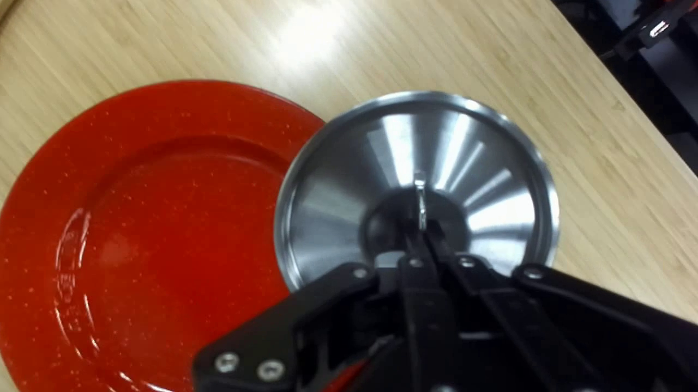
Tell me how far into the scene the lid @ (332, 207) sits, measured from the camera. Measure in metres. Digits only.
=> 0.167
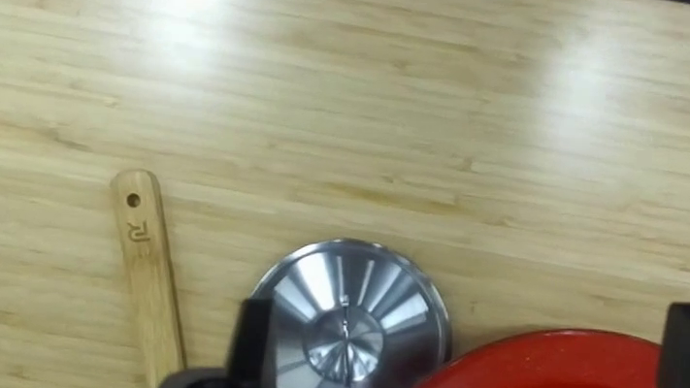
Tell me how far into the scene pixel (184, 204) sits, measured from the camera. Measure in metres. Digits only.
=> 0.405
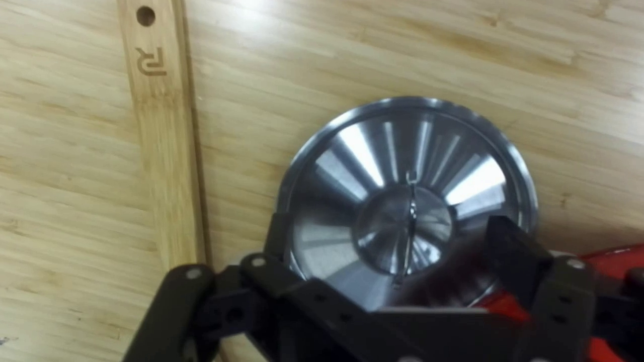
Tell me how far into the scene pixel (360, 65) sits, measured from the camera. Measure in metres. Digits only.
=> 0.158
